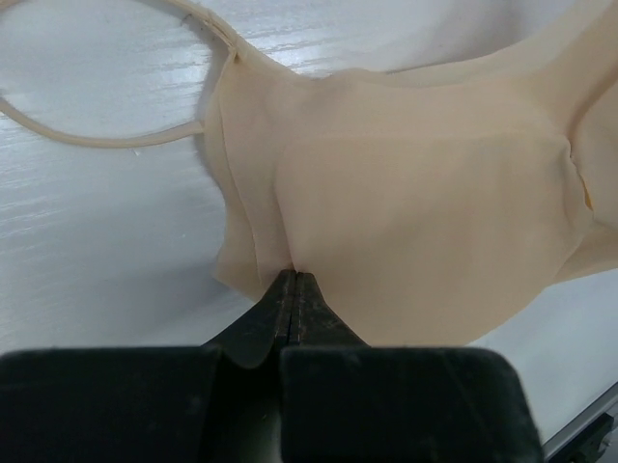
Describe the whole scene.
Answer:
A beige piece of fabric with a thin looped strap lies on a pale, shiny surface. A dark gripper reaches in from the bottom of the view, with its tip at the edge of the fabric.
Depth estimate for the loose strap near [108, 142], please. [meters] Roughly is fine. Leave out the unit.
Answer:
0.12
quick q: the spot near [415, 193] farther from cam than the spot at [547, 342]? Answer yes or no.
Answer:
No.
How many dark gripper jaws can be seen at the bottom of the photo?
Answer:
Two
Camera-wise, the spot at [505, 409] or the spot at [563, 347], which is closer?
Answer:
spot at [505, 409]
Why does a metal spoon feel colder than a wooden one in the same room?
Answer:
Metal conducts heat away from your hand faster than wood does.
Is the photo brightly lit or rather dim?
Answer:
It is rather dim, with soft reflections on the pale surface.
